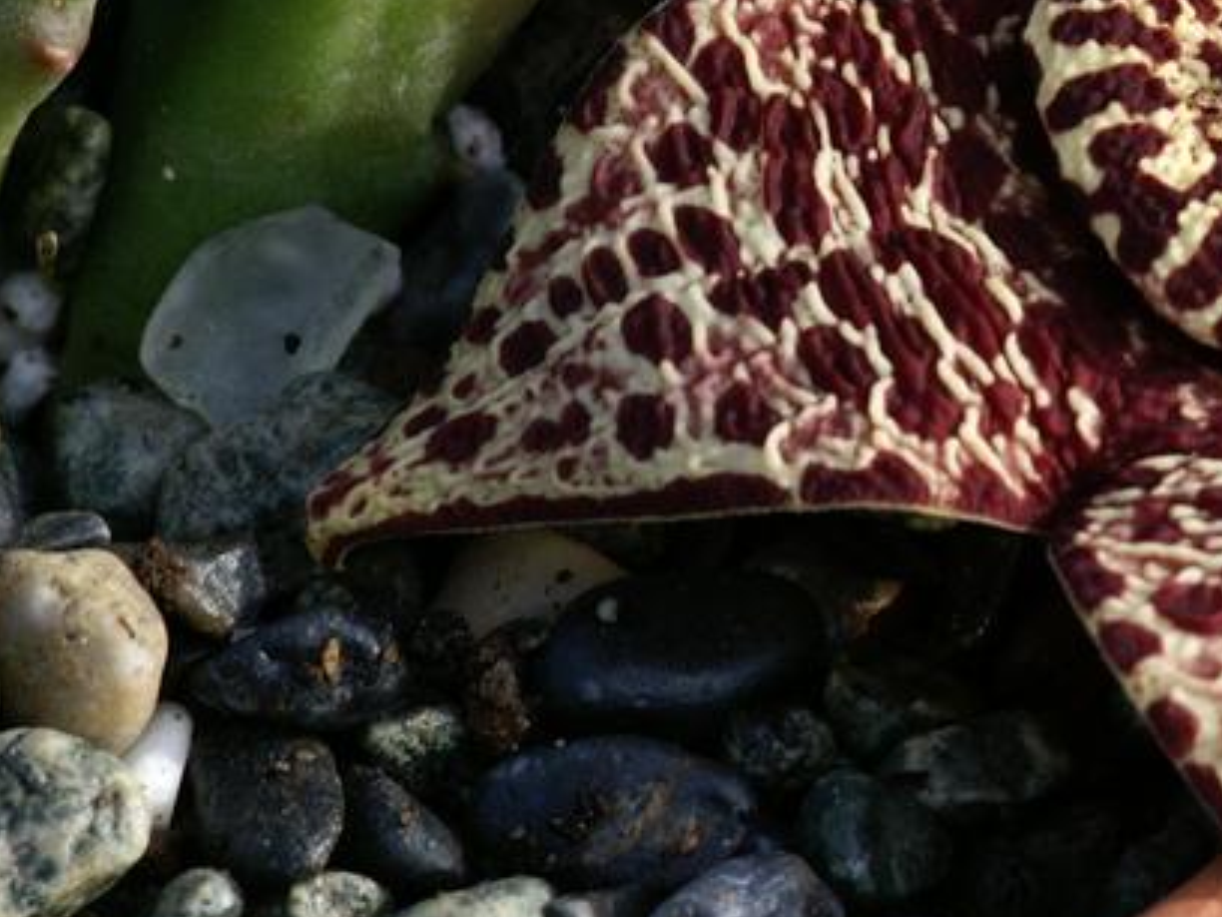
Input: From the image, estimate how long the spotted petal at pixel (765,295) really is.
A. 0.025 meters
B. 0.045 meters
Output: A
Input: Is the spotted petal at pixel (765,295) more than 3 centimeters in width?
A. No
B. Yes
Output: A
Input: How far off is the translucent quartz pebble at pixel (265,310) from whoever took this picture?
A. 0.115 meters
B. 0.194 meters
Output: B
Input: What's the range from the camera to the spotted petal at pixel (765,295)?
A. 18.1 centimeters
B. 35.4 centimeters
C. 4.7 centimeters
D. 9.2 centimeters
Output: A
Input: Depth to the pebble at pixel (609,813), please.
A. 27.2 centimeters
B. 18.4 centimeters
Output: B
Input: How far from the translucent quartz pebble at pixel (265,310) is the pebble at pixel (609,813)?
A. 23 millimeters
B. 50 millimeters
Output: A
